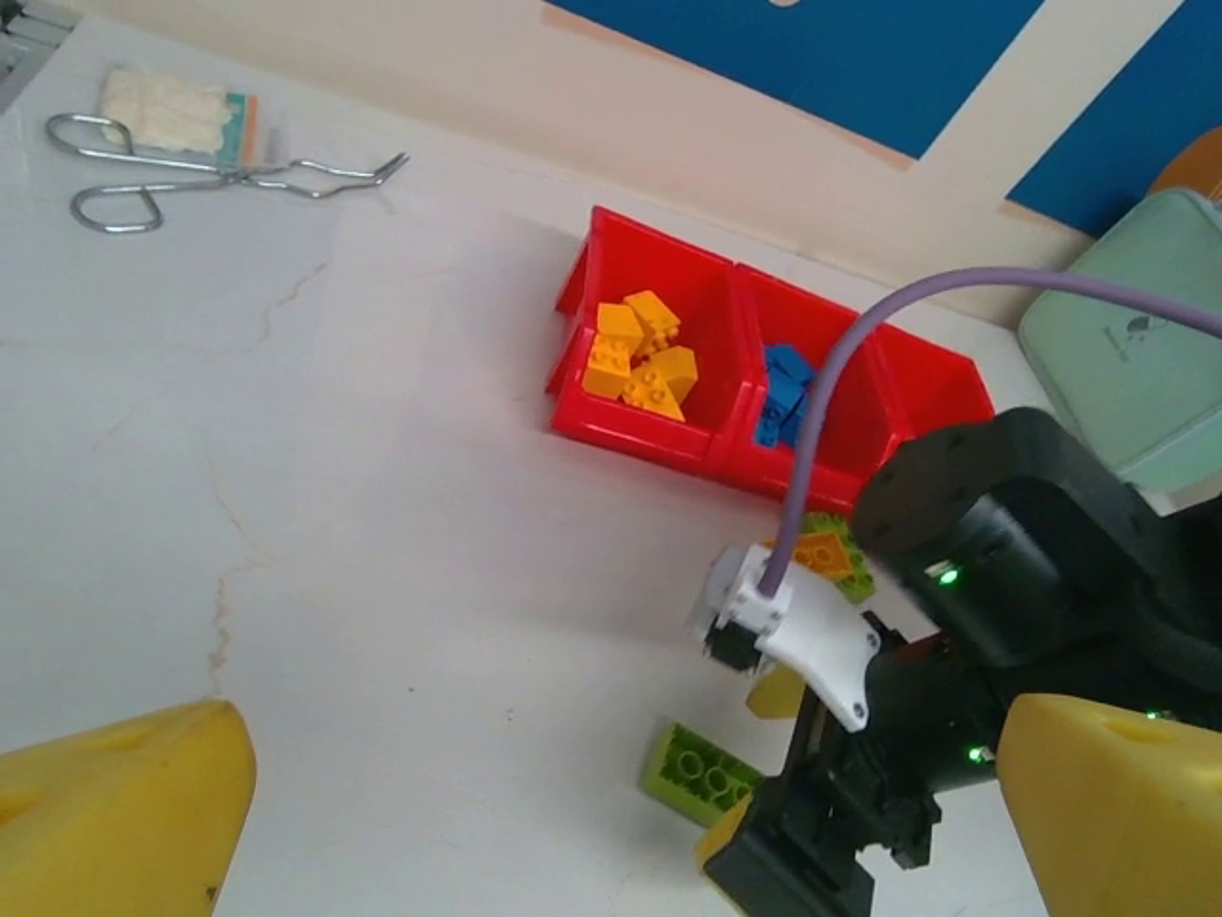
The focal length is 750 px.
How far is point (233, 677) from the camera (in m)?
0.330
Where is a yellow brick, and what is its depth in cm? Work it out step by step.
Pixel: (676, 362)
Edges: (664, 350), (692, 386)
Size in the image = √((692 − 664)² + (386 − 350)²) = 46 px
Real size ≈ 3.5 cm
Depth = focal length × real size ÷ size in the image = 750 × 3.5 ÷ 46 = 57.1 cm
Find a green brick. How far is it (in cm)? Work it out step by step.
Pixel: (694, 778)
Edges: (679, 810), (716, 746)
Size in the image = √((716 − 679)² + (810 − 746)²) = 74 px
Real size ≈ 3.6 cm
Depth = focal length × real size ÷ size in the image = 750 × 3.6 ÷ 74 = 36.5 cm
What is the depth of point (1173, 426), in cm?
72.5
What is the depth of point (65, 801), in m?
0.068
